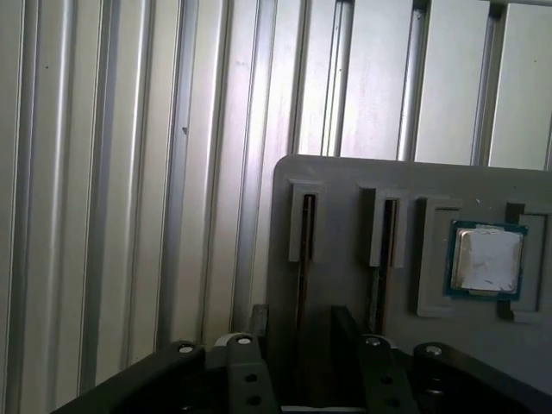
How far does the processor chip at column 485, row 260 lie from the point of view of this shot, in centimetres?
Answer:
16.0 cm
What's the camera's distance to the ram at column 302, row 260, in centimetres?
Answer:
16.3 cm
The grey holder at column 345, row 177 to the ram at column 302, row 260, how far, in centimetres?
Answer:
4.6 cm
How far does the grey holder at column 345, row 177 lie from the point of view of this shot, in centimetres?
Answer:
16.8 cm
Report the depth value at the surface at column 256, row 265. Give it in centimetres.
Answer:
17.8 cm
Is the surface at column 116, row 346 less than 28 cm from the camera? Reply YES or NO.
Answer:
YES
